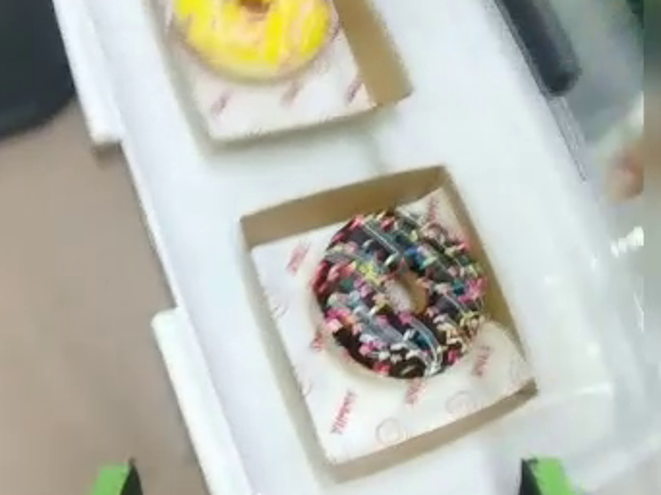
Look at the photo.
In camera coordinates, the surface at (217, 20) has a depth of 0.387 metres.
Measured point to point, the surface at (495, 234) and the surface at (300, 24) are 0.175 metres apart.
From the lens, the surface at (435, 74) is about 0.452 metres away.
